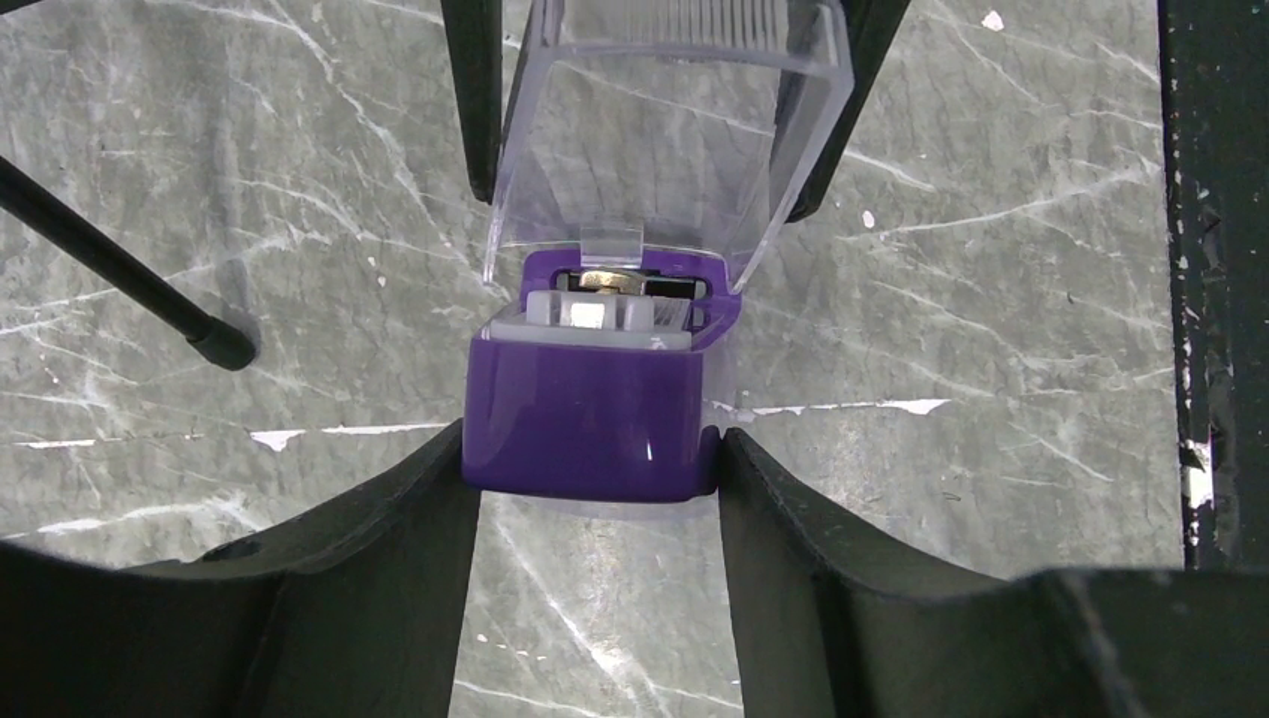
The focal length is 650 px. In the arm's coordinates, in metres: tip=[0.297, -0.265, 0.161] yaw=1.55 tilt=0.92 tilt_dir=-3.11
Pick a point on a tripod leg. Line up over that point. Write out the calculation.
Tripod leg: at (112, 268)
Where the gripper would land: (606, 438)
Offset right in the image: about -0.196 m
Offset up in the image: about 0.053 m
Image right, in the arm's axes = (cos(yaw), sin(yaw)) = (cos(1.55), sin(1.55)) = (0.021, 1.000)
Image up, in the arm's axes = (-sin(yaw), cos(yaw)) = (-1.000, 0.021)
Move = offset right * image right + offset up * image up = -0.196 * (0.021, 1.000) + 0.053 * (-1.000, 0.021) = (-0.057, -0.195) m
Goal = tip + move = (0.297, -0.265) + (-0.057, -0.195) = (0.240, -0.460) m
Distance to move = sqrt((-0.057)^2 + (-0.195)^2) = 0.203 m
Lined up already (within 0.02 m)? 0.203 >= 0.02, so no
